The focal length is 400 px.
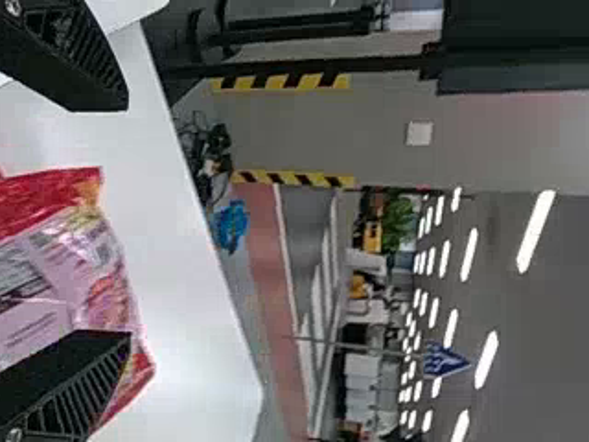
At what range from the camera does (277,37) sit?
2045mm

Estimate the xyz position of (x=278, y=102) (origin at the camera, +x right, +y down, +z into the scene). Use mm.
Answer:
(-91, -667, 2237)

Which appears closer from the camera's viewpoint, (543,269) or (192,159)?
(192,159)

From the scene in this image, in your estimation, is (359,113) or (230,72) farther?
(359,113)

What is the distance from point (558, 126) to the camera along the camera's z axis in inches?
79.45

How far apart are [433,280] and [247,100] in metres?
10.43

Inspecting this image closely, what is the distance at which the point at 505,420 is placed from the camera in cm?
533.4

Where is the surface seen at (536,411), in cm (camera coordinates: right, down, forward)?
(259.1, 204.8, 437.4)

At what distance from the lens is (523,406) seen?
4766 millimetres

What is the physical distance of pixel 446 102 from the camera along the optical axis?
205.8 cm

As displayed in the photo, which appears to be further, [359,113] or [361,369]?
[361,369]

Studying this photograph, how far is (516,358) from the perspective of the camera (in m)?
5.11

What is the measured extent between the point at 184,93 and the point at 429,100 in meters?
1.25

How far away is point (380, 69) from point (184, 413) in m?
1.12

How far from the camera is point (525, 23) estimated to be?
1.21 metres

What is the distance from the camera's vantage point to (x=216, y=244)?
8.324ft

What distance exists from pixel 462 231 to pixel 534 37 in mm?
8082
